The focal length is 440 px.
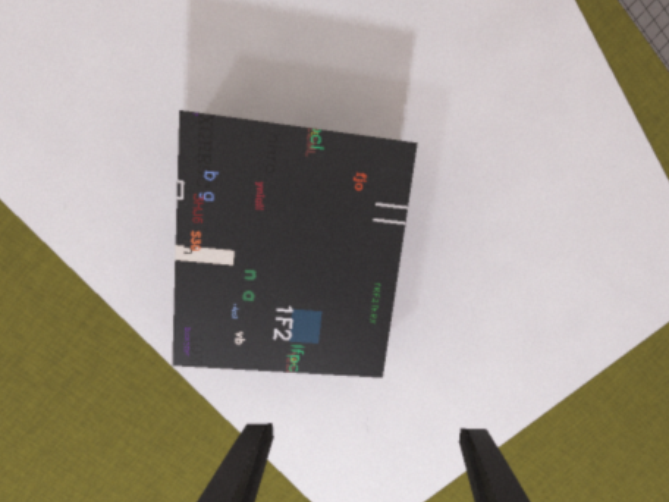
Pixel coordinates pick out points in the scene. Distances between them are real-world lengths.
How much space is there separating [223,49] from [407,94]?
11.7cm

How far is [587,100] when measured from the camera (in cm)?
30.0

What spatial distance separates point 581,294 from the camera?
0.327 meters

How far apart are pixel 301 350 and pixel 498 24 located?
24.2 centimetres

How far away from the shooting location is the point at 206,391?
32.1 cm

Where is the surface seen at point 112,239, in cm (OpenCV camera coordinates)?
(-14.4, -0.6, 29.7)

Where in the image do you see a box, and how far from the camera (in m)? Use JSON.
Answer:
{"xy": [286, 245], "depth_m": 0.254}

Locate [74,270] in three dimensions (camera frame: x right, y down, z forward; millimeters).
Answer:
(-171, 14, 301)

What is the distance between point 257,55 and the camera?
28.2 centimetres

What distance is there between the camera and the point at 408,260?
313mm

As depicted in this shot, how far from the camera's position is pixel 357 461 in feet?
1.118

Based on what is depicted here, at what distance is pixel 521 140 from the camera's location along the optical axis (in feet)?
0.991

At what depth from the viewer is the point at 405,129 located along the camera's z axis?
296 millimetres
